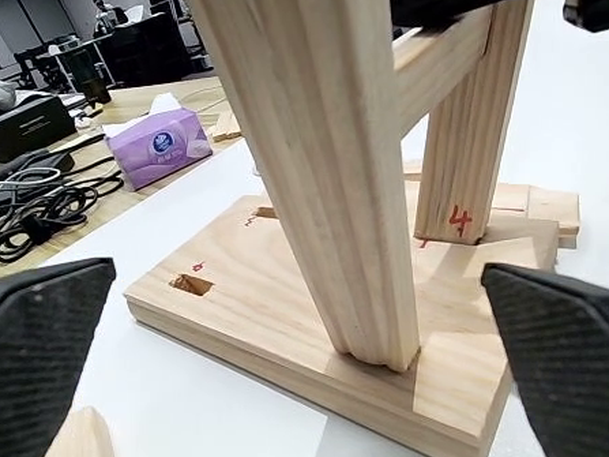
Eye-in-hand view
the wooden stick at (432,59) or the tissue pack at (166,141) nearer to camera The wooden stick sits closer.
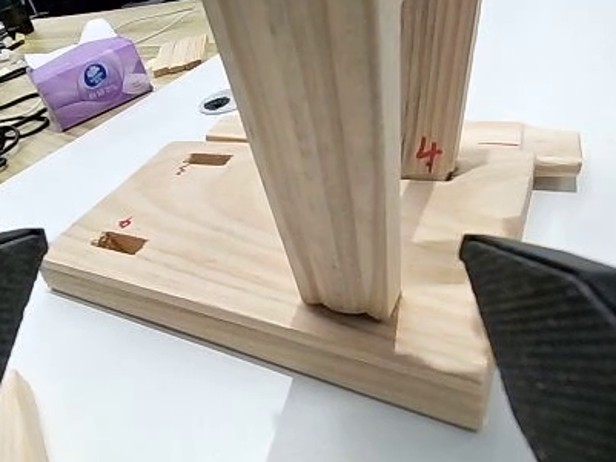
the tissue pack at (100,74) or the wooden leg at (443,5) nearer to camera The wooden leg sits closer.
